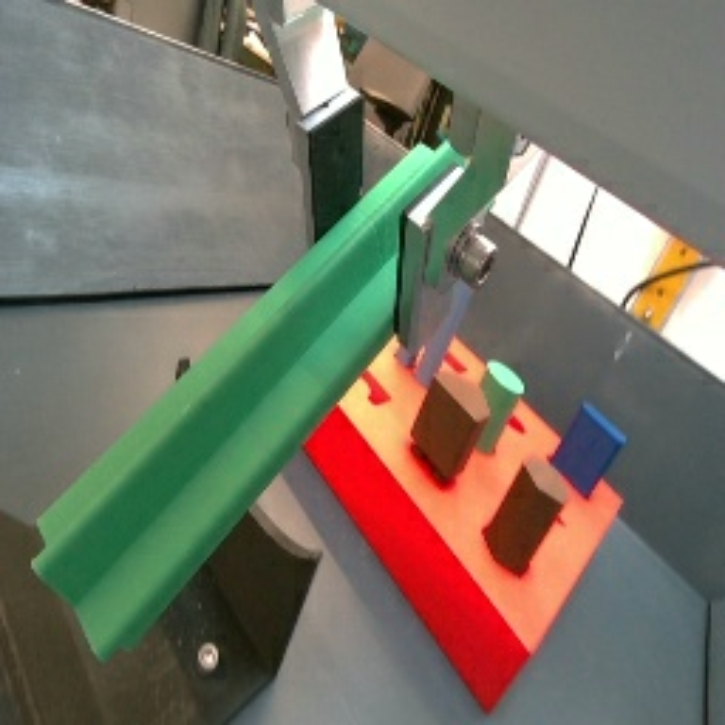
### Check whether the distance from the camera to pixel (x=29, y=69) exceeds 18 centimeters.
Yes.

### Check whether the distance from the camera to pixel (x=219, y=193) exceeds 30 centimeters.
Yes.

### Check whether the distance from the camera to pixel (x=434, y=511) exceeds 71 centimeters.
No.

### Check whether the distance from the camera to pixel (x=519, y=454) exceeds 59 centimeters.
No.

